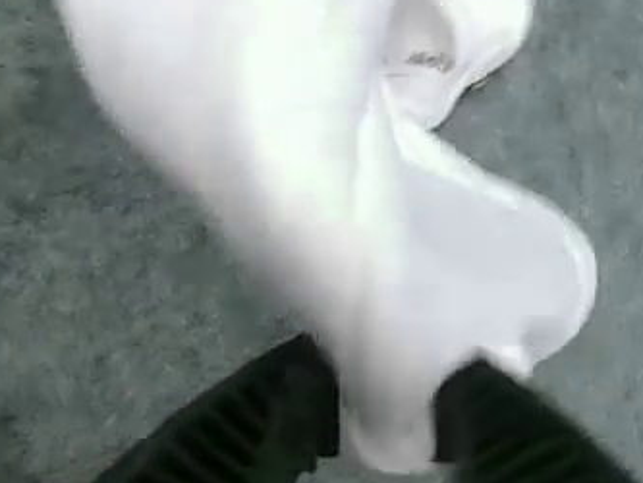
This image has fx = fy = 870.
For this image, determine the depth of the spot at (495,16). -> Roughly 254 millimetres from the viewpoint.
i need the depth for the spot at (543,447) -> The spot at (543,447) sits about 105 millimetres away.
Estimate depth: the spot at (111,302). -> Close to 238 millimetres.
